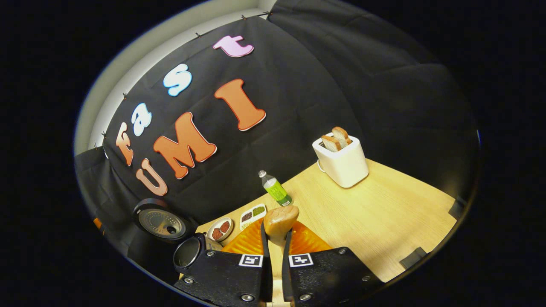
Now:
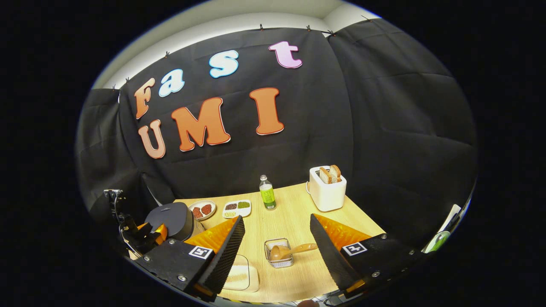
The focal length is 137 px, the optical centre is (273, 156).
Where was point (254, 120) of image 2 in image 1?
[231, 118]
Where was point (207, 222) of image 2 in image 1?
[227, 240]
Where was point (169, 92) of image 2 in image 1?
[143, 128]
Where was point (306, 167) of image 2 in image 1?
[309, 145]
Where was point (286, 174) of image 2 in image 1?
[293, 161]
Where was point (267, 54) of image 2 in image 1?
[215, 53]
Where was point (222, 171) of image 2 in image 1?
[226, 183]
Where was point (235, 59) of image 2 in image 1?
[186, 70]
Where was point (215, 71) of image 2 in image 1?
[173, 90]
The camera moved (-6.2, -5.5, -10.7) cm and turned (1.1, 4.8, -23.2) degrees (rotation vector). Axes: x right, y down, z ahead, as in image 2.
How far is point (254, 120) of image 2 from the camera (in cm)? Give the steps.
Same point in image 1: (231, 118)
Lens distortion: too large to triangulate
Depth: about 77.4 cm
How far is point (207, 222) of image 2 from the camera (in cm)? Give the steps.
Same point in image 1: (227, 240)
Lens distortion: too large to triangulate
Depth: about 57.3 cm
